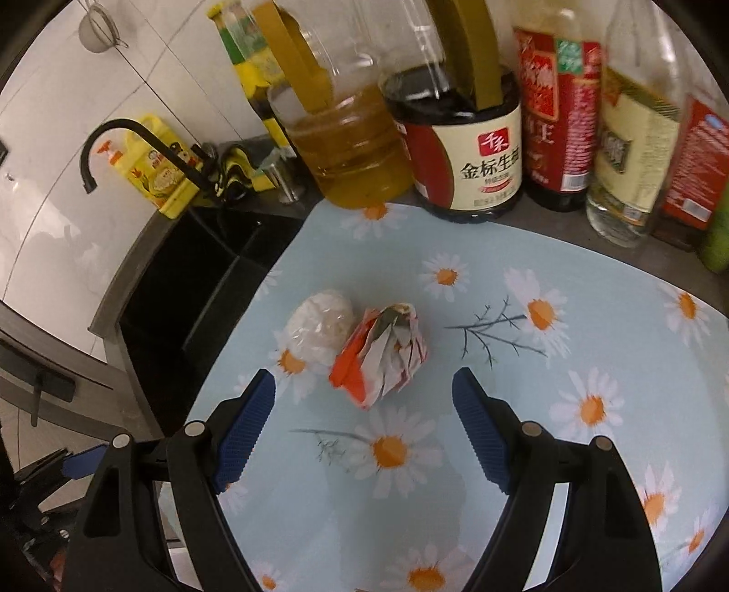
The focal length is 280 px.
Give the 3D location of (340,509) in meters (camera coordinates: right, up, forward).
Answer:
(-0.014, -0.139, 0.149)

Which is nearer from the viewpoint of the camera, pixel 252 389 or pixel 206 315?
pixel 252 389

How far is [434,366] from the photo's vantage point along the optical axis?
6.87 inches

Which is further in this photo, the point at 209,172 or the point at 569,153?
the point at 209,172

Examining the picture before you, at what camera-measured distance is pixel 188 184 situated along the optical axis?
1.593ft

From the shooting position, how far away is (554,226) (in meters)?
0.182

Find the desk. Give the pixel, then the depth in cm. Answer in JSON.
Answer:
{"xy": [570, 319], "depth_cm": 14.9}

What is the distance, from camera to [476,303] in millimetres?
182

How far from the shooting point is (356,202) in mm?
264

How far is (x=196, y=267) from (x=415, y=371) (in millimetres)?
586

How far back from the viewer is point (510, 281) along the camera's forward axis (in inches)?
7.05

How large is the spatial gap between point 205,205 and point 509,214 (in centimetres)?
50.8

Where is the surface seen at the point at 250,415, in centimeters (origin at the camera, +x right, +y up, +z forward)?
(-3.9, -4.0, 8.8)

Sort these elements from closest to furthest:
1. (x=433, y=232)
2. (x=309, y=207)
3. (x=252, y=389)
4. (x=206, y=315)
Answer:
1. (x=252, y=389)
2. (x=433, y=232)
3. (x=309, y=207)
4. (x=206, y=315)

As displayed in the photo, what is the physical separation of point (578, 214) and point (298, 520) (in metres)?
0.328

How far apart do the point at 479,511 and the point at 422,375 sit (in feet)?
0.323

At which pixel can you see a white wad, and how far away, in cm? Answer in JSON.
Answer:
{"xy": [319, 326], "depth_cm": 17.8}

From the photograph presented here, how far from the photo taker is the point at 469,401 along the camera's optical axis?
96 mm

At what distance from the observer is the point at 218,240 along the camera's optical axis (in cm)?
57.9
